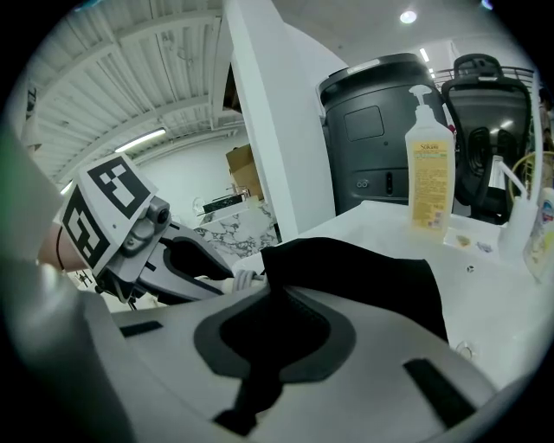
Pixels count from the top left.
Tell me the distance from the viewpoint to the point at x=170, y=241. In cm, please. 12.8 cm
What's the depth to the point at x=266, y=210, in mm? 808 mm
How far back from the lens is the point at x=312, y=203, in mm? 566 mm
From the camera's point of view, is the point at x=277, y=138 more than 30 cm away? yes
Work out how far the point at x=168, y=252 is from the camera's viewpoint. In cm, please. 11.4 cm
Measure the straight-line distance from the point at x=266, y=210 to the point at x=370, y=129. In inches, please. 26.8 in
